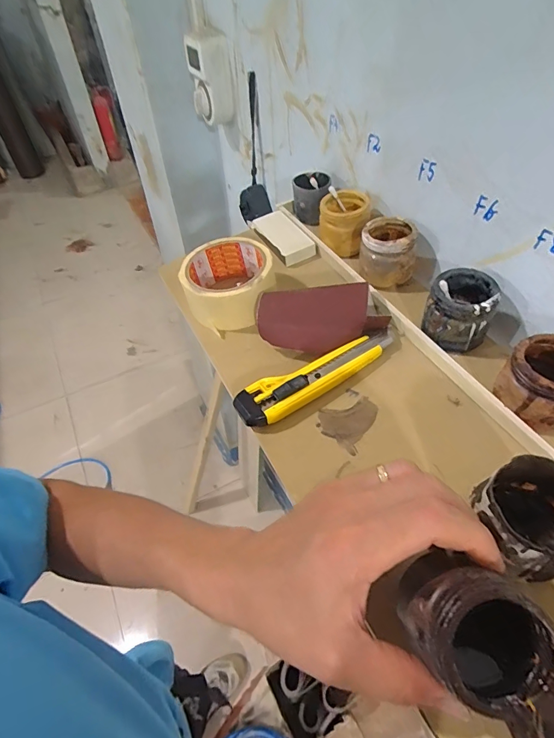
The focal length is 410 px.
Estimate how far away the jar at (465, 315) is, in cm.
36.8
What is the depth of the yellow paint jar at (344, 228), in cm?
46.9
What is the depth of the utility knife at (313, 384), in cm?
36.4
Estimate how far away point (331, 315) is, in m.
0.370
